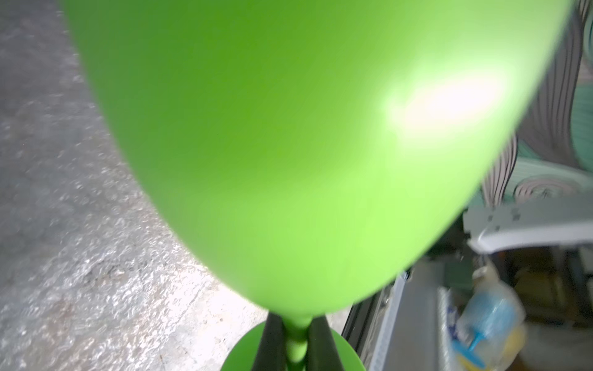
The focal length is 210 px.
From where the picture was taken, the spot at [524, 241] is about 30 cm away.
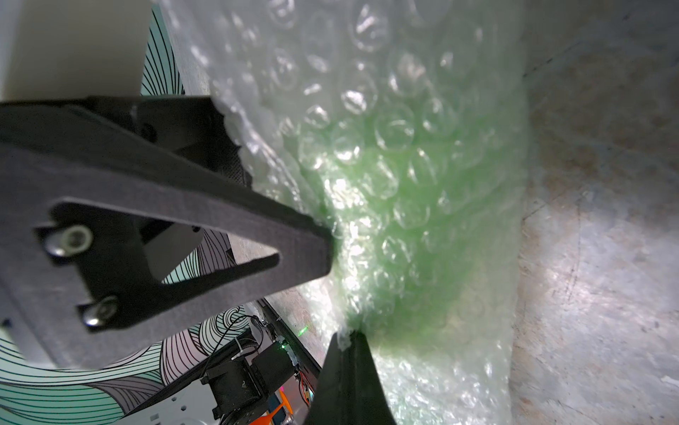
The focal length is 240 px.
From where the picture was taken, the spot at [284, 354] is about 43 cm away.
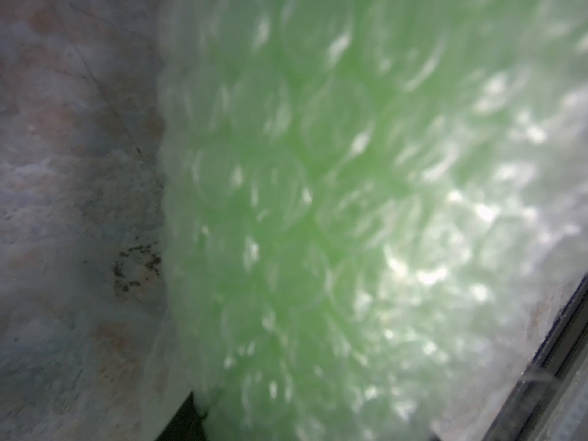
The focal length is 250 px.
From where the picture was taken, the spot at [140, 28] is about 8 cm away.
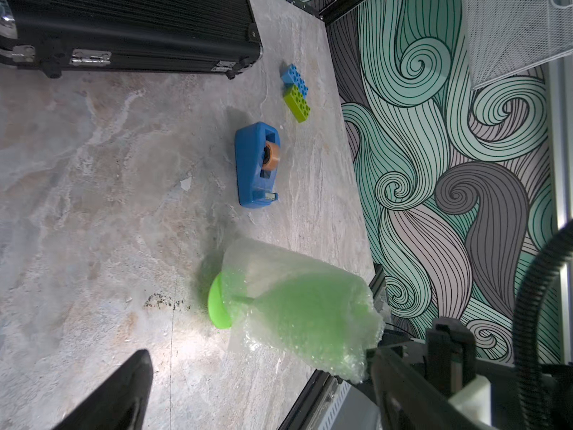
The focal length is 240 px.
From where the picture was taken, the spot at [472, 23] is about 57 cm away.
